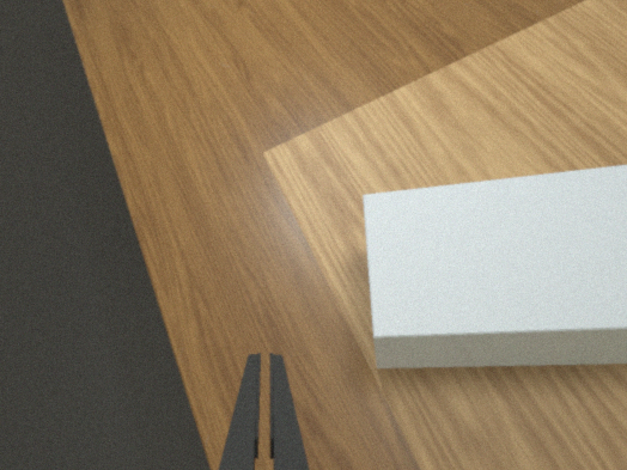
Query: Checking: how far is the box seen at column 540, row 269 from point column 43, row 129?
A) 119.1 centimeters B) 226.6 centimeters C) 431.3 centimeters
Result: B)
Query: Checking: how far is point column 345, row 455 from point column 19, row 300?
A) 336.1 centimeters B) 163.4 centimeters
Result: B)
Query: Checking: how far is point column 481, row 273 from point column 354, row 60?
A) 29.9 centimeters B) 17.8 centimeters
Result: A)
